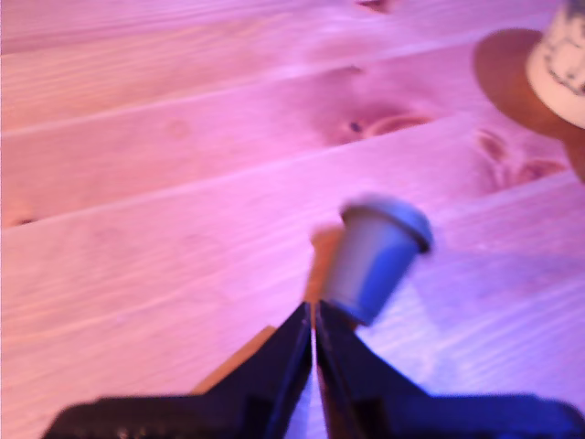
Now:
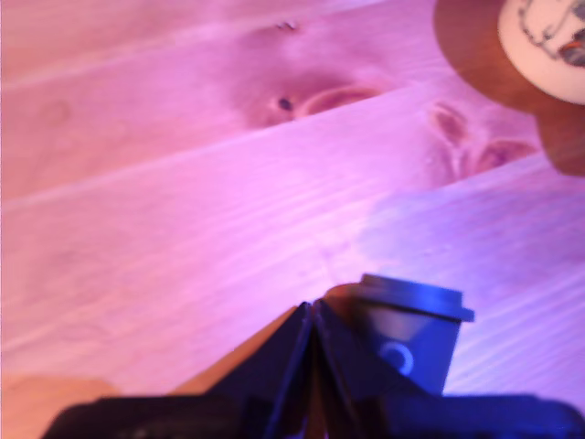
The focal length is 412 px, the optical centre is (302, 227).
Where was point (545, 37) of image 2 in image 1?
[568, 77]
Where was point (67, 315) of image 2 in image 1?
[193, 282]
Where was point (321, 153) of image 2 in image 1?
[387, 165]
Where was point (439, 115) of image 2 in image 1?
[482, 138]
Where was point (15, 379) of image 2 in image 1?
[154, 330]
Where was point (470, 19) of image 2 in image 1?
[502, 65]
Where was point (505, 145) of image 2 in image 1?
[539, 164]
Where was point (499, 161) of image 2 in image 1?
[535, 176]
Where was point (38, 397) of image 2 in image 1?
[173, 345]
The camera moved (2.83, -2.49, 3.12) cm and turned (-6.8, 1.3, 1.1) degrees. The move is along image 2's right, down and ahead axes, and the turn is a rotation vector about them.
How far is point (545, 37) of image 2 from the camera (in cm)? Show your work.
Same point in image 1: (568, 77)
Lens distortion: small
Without the rotation = (568, 77) rotated by (6.8, -1.3, -1.1) degrees = (565, 16)
Parallax in y = 16 - 37 = -21 px
Pixels from centre = 16 - 227 = -211 px
Depth = (focal length · move down - pixels from centre · move ahead) / parallax = (412 · (-2.49) - (-211) · 3.12) / (-21) = (-1025.88 - (-658.32)) / (-21) = -367.56 / (-21) = 17.5 cm
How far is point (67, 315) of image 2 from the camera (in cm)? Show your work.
Same point in image 1: (193, 282)
Lens distortion: small
Without the rotation = (193, 282) rotated by (6.8, -1.3, -1.1) degrees = (185, 235)
Parallax in x = 185 - 67 = 118 px
Pixels from centre = 185 - 302 = -117 px
Depth = (focal length · move right - pixels from centre · move ahead) / parallax = (412 · 2.83 - (-117) · 3.12) / 118 = (1165.96 - (-365.04)) / 118 = 1531 / 118 = 13.0 cm
